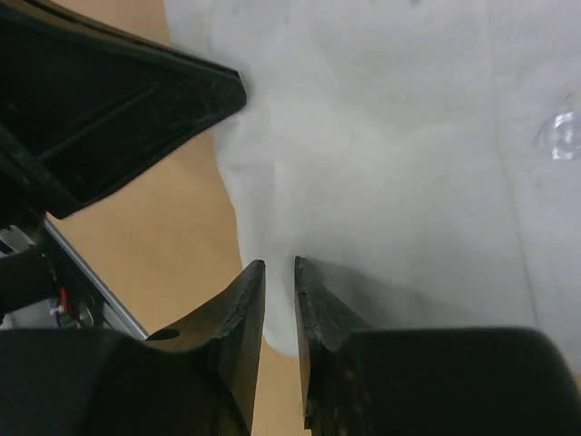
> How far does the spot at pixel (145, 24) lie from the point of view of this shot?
About 8.9 in.
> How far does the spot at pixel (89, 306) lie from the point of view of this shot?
About 16.1 in.
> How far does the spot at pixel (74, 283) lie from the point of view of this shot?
About 16.3 in.
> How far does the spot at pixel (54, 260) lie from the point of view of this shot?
About 16.7 in.
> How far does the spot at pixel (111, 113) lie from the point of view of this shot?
About 5.3 in.
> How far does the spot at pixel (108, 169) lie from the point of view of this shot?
About 5.6 in.
